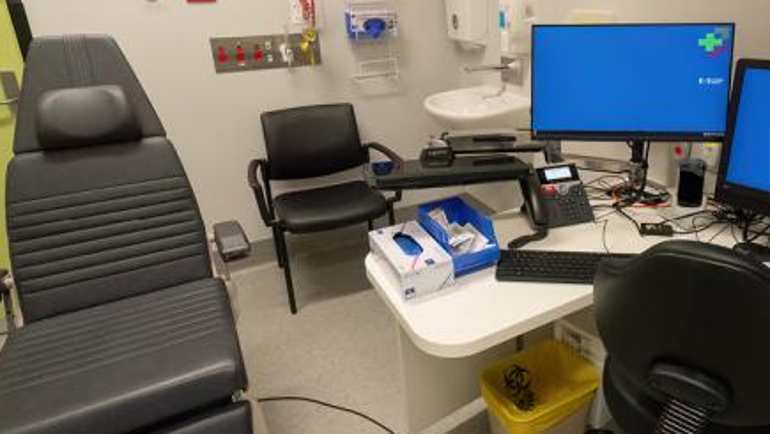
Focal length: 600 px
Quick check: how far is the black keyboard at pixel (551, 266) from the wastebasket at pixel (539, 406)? 0.45 m.
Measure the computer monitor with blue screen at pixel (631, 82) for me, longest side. 0.53 m.
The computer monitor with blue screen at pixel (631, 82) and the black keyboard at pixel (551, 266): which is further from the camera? The computer monitor with blue screen.
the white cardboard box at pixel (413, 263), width 0.12 m.
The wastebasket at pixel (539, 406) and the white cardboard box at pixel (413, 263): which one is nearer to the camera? The white cardboard box.
